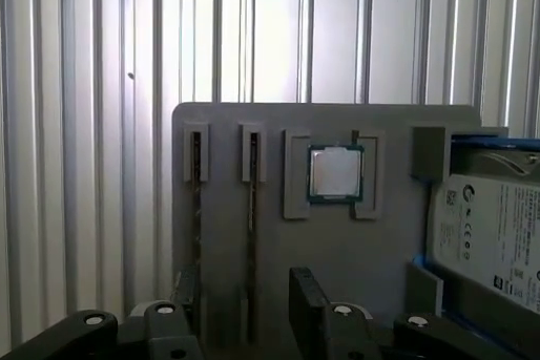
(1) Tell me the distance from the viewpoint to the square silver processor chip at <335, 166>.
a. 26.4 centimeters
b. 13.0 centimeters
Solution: a.
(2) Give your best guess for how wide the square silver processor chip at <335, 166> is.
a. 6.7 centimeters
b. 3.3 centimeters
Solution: b.
